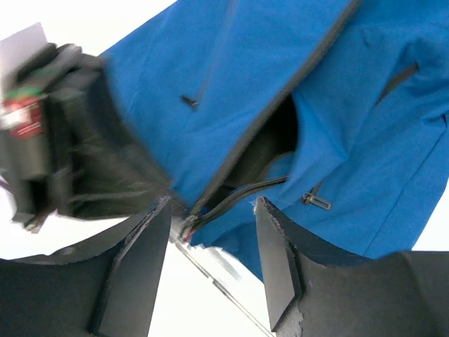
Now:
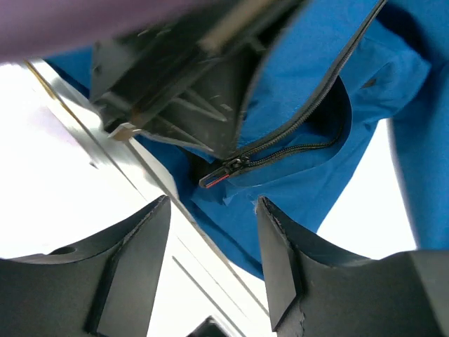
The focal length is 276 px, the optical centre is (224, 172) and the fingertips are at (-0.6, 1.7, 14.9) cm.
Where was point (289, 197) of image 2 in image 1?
[341, 231]
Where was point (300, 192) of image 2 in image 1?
[354, 223]
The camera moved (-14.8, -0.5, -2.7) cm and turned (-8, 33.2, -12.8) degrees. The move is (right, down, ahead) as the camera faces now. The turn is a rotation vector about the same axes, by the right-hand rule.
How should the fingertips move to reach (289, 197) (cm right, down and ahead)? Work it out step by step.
In image 1: (341, 231)
Lens distortion: small
Corrected for the turn = (341, 231) rotated by (8, -33.2, 12.8) degrees = (164, 194)
Parallax in x = 164 − 289 = -125 px
Pixels from centre = 164 − 224 = -60 px
Depth = (focal length × move right − pixels from centre × move ahead) / parallax = (276 × (-14.8) − (-60) × (-2.7)) / (-125) = (-4084.8 − 162) / (-125) = -4246.8 / (-125) = 34.0 cm
Right of the camera = (x − centre x) × depth / focal length = (289 − 224) × 34.0 / 276 = 8.0 cm
Down from the camera = (y − centre y) × depth / focal length = (197 − 172) × 34.0 / 276 = 3.1 cm
From the fingertips = (right, down, depth) − fingertips = (8.0, 3.1, 34.0) − (-0.6, 1.7, 14.9) = (8.6, 1.4, 19.1) cm
Between the fingers? no
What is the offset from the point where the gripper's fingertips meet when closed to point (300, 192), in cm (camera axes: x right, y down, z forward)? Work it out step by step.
In image 1: (354, 223)
Lens distortion: small
Corrected for the turn = (354, 223) rotated by (8, -33.2, 12.8) degrees = (177, 188)
Parallax in x = 177 − 300 = -123 px
Pixels from centre = 177 − 224 = -47 px
Depth = (focal length × move right − pixels from centre × move ahead) / parallax = (276 × (-14.8) − (-47) × (-2.7)) / (-123) = (-4084.8 − 126.9) / (-123) = -4211.7 / (-123) = 34.2 cm
Right of the camera = (x − centre x) × depth / focal length = (300 − 224) × 34.2 / 276 = 9.4 cm
Down from the camera = (y − centre y) × depth / focal length = (192 − 172) × 34.2 / 276 = 2.5 cm
From the fingertips = (right, down, depth) − fingertips = (9.4, 2.5, 34.2) − (-0.6, 1.7, 14.9) = (10.0, 0.8, 19.3) cm
Between the fingers? no
